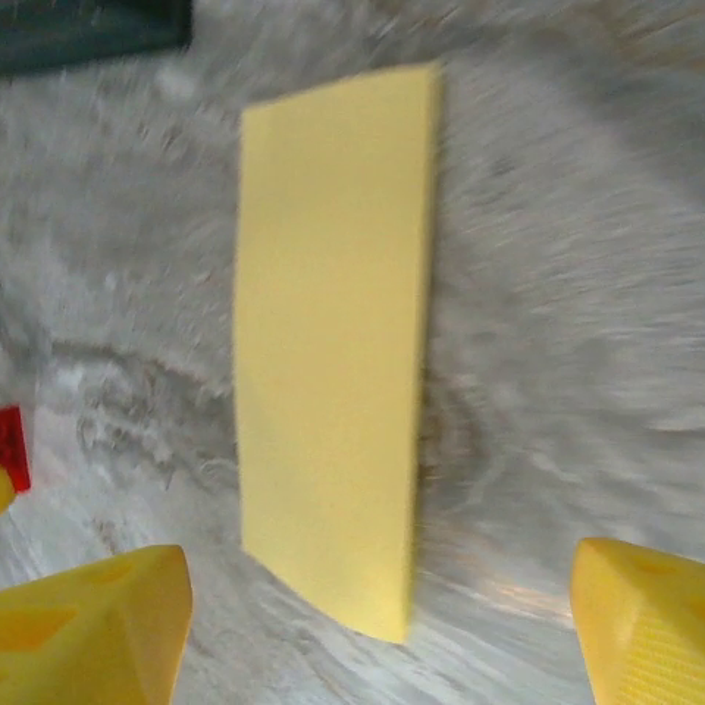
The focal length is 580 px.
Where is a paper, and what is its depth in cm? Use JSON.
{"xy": [332, 338], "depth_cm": 21.9}
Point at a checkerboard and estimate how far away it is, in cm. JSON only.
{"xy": [50, 37], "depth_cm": 25.7}
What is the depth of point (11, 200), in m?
0.386
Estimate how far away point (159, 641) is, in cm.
8.3
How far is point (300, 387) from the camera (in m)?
0.232
